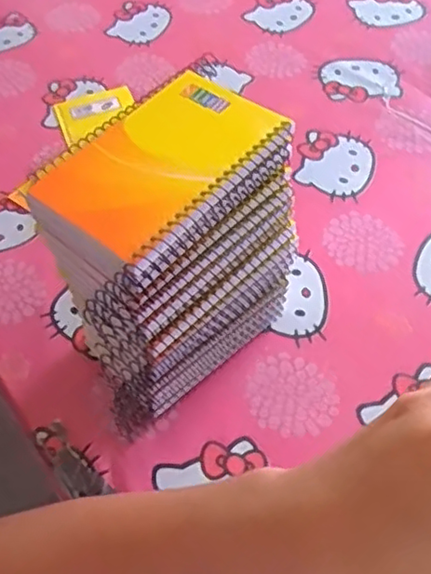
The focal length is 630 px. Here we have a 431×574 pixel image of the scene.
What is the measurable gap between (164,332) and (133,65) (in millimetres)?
440

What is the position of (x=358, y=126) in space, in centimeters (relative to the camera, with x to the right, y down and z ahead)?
(14.1, -15.9, 62.4)

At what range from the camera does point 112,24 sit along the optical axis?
0.74m

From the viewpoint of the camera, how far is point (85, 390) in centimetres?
46.1

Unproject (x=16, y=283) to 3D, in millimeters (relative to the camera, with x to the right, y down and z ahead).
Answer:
(-167, -3, 524)

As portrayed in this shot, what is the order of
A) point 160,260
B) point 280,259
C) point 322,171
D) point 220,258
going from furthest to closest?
point 322,171, point 280,259, point 220,258, point 160,260

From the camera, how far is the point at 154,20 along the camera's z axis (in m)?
0.75

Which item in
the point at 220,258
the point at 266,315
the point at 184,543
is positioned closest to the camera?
the point at 184,543

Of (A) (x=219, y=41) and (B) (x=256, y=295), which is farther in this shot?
(A) (x=219, y=41)

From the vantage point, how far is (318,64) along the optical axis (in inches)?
26.99

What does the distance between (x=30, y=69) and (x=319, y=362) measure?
18.58 inches

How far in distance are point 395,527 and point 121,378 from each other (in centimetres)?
19.1

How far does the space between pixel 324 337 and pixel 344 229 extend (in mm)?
110

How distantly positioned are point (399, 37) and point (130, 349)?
1.778 ft

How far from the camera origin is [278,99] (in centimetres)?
65.2

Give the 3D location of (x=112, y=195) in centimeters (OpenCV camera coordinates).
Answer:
(-5.2, -4.6, 31.7)

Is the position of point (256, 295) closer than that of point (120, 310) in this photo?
No

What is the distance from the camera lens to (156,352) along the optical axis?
372 mm

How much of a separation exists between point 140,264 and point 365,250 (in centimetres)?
28.4

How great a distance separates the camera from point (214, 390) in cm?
45.8

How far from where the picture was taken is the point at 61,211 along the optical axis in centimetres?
32.4

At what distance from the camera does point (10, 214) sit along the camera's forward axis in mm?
570
